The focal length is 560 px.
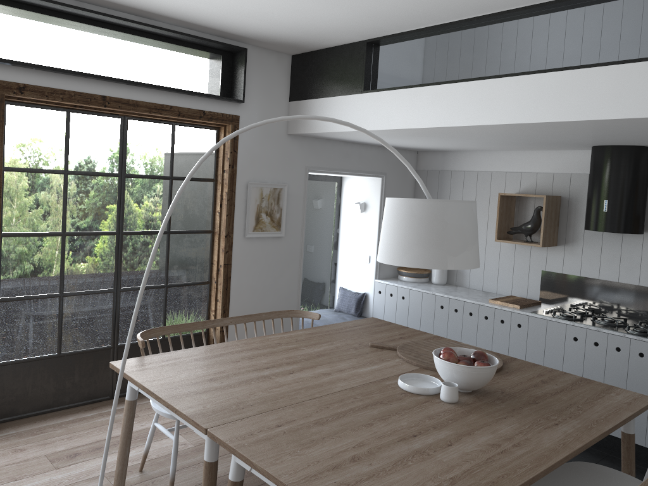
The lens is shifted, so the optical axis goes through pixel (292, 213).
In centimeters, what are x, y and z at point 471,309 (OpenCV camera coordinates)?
(163, 87, 506)

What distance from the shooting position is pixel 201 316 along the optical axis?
472 cm

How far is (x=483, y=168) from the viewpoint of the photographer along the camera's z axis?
5.62 meters

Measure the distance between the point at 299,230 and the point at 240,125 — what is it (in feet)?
3.73

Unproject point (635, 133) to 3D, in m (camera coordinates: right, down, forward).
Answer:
(2.17, -0.50, 3.54)

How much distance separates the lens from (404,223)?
2.36 meters

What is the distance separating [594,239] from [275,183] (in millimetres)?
2791

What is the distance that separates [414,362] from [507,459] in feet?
3.44

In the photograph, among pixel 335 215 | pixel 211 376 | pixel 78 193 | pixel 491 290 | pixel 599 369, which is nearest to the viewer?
pixel 211 376

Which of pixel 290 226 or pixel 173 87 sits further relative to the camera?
pixel 290 226

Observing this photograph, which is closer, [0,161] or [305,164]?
[0,161]

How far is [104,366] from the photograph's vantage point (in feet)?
13.8

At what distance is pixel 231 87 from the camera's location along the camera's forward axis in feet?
15.4

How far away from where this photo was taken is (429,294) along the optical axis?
5398mm

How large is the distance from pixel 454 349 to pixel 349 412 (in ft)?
2.61

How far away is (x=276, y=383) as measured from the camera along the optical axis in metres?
2.70

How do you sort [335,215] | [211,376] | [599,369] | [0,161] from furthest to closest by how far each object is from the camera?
[335,215]
[599,369]
[0,161]
[211,376]

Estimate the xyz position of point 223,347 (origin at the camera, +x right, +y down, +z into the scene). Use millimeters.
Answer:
(-395, 776, 3235)

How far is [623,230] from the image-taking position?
430 cm

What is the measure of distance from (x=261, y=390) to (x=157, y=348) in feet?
6.95

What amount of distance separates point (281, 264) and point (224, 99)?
1.56 meters

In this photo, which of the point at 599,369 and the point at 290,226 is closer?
the point at 599,369

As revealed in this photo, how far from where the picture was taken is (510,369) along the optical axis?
3113 millimetres
